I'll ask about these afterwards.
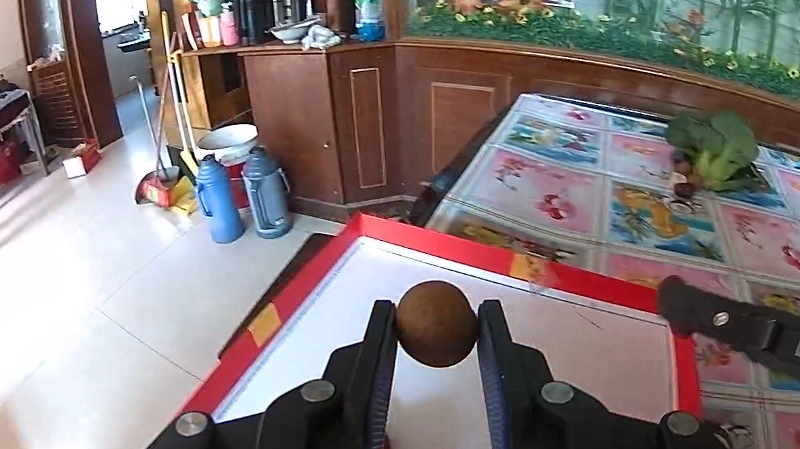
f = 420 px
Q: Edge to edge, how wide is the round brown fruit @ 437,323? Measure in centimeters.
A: 2.1 centimetres.
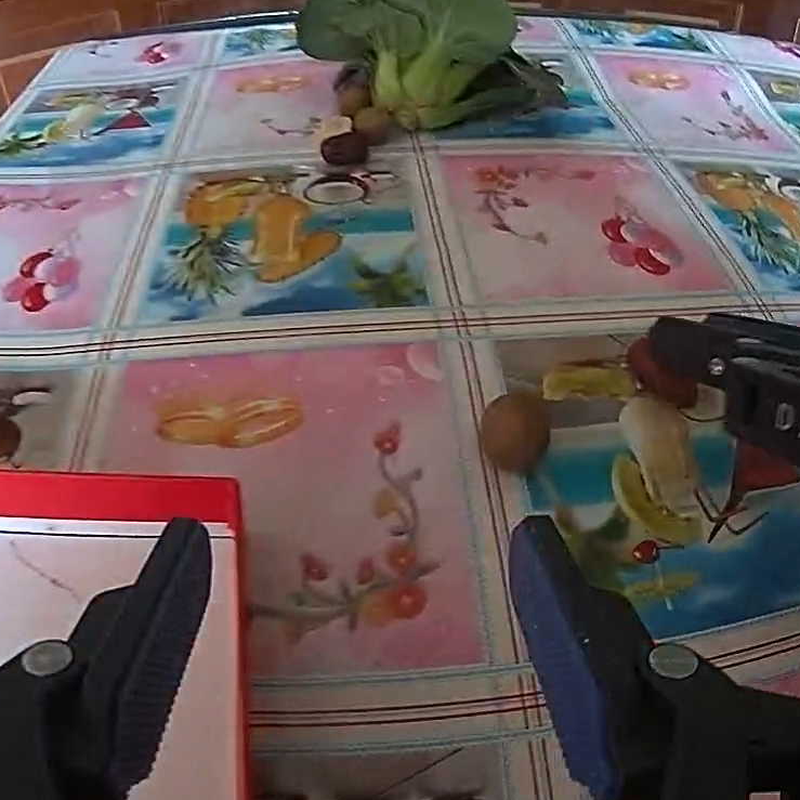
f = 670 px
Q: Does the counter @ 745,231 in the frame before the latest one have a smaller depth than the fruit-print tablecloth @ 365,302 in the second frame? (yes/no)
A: No.
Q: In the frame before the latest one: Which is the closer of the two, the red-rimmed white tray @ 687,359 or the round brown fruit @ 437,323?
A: The round brown fruit.
